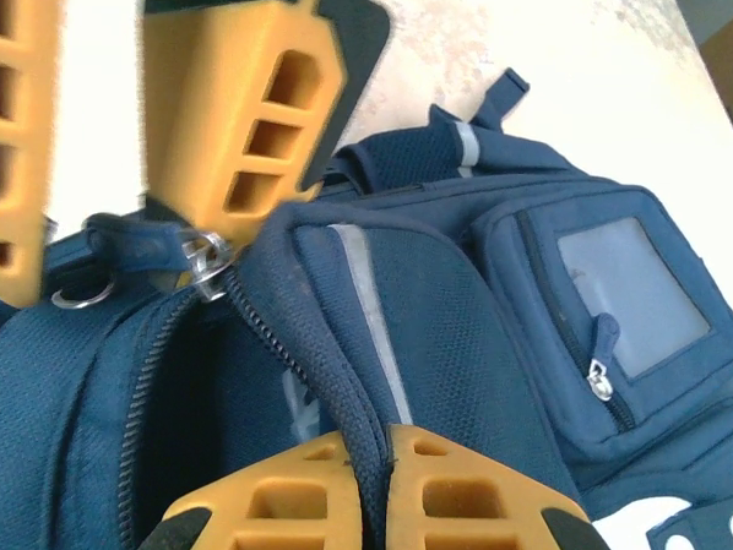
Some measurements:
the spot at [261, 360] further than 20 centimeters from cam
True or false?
False
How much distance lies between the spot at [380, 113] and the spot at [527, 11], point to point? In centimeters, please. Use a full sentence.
The estimated distance from the spot at [527, 11] to the spot at [380, 113] is 24.1 centimeters.
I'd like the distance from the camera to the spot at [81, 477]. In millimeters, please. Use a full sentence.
The z-distance from the camera to the spot at [81, 477] is 85 millimeters.
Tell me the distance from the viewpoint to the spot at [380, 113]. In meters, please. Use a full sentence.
Looking through the camera, the spot at [380, 113] is about 0.332 meters away.
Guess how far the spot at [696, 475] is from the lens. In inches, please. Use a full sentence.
In this image, the depth of the spot at [696, 475] is roughly 8.5 inches.
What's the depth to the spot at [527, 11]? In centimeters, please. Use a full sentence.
Along the camera's viewing axis, the spot at [527, 11] is 46.1 centimeters out.
